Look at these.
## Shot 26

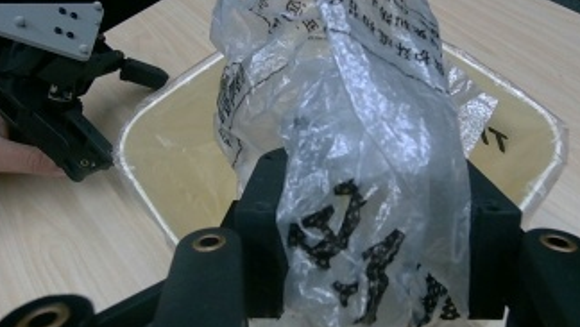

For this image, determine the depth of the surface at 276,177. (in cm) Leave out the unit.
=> 8.3
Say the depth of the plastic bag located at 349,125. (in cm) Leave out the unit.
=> 7.5
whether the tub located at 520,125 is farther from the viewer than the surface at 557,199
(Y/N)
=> N
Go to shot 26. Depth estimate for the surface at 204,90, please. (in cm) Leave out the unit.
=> 21.1
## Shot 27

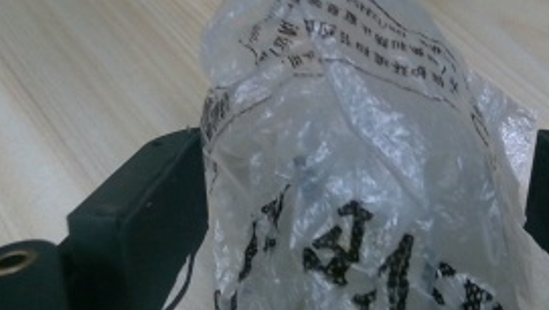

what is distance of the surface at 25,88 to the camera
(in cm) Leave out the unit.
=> 18.7
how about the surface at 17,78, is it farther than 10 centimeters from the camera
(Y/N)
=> Y
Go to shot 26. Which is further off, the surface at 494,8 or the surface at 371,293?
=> surface at 494,8
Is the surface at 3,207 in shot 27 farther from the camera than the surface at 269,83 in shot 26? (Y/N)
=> Y
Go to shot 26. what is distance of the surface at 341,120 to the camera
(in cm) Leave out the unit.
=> 7.6
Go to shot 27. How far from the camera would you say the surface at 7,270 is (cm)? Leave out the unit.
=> 6.4
